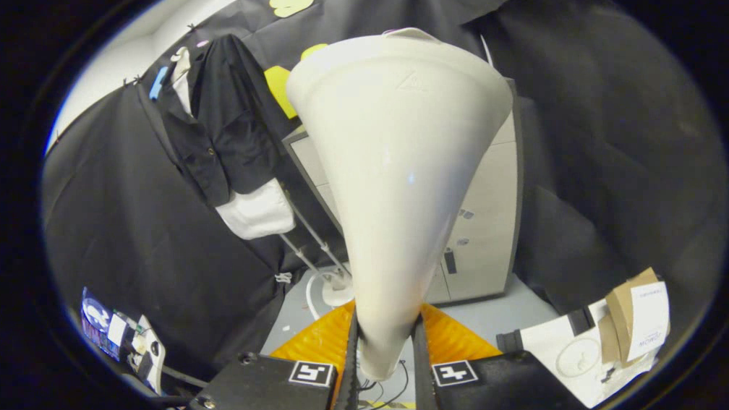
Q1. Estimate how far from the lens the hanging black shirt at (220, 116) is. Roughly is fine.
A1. 54 cm.

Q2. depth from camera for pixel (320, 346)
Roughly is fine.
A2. Approximately 9 cm.

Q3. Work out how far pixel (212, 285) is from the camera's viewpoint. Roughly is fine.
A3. Its depth is about 124 cm.

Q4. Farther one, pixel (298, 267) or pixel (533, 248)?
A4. I'd go with pixel (298, 267).

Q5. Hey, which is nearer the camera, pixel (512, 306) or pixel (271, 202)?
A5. It's pixel (271, 202).

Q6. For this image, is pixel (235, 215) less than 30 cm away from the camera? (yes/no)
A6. no

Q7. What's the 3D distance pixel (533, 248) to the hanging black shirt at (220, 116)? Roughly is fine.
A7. It's about 136 cm.

